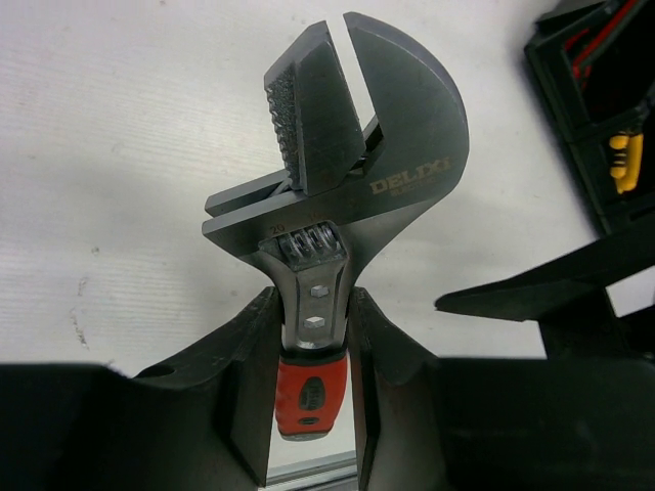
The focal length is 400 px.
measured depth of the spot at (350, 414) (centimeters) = 36
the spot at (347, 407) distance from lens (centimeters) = 36
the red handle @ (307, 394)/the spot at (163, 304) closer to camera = red handle @ (307, 394)
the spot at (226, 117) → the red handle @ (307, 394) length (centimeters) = 19
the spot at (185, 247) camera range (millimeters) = 264
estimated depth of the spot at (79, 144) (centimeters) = 23
